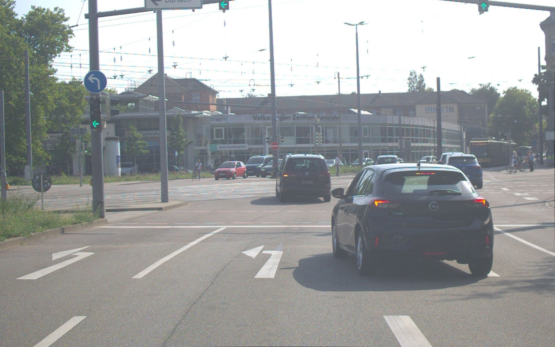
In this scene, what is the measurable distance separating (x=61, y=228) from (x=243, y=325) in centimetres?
1167

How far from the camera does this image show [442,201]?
38.0 feet

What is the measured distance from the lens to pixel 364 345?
8153 mm

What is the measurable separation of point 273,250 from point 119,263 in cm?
311

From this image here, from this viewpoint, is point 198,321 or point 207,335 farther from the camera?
point 198,321

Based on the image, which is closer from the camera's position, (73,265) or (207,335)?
(207,335)

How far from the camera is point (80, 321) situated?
9.24 m

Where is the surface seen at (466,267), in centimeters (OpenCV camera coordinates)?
(235, 118, 1217)

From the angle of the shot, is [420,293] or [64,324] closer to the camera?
[64,324]

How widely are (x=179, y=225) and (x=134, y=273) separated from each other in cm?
964

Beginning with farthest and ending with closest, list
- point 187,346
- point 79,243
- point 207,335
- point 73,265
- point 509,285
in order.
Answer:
point 79,243 > point 73,265 > point 509,285 > point 207,335 > point 187,346

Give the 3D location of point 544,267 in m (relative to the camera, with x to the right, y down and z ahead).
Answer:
(3.83, 1.37, 14.12)

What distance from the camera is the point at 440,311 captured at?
9925 millimetres

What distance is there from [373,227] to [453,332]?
298 centimetres

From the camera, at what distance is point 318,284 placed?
1196 cm

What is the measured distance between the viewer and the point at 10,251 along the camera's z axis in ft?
53.1

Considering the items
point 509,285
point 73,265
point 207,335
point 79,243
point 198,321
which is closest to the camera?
point 207,335

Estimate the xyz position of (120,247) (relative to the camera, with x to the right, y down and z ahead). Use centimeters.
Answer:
(-266, 132, 1693)

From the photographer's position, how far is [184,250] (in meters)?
16.2

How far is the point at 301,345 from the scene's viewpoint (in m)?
8.16

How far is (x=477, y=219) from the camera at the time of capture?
38.1 feet

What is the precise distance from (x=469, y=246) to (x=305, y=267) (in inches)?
118

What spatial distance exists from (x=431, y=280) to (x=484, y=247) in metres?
1.19
